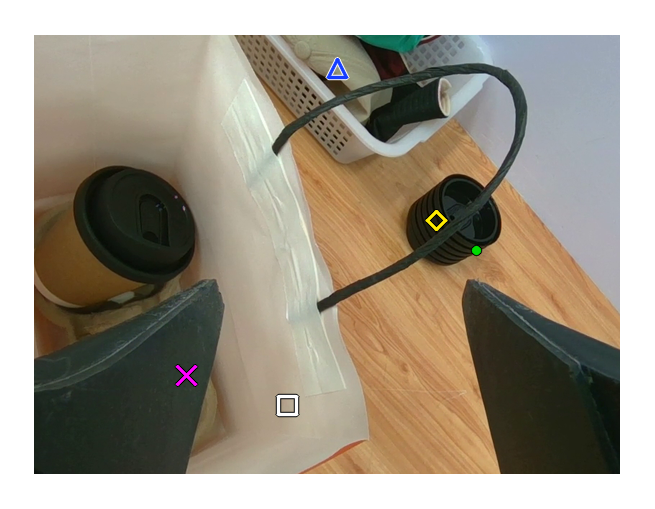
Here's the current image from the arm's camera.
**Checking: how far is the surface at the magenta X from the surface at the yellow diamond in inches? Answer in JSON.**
{"answer_in": 16.5}

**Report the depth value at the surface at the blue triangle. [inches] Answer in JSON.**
{"answer_in": 16.7}

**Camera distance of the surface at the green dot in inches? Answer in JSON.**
{"answer_in": 19.9}

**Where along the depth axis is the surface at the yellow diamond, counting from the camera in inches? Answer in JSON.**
{"answer_in": 19.8}

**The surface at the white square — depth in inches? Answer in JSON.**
{"answer_in": 9.8}

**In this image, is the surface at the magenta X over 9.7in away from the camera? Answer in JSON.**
{"answer": false}

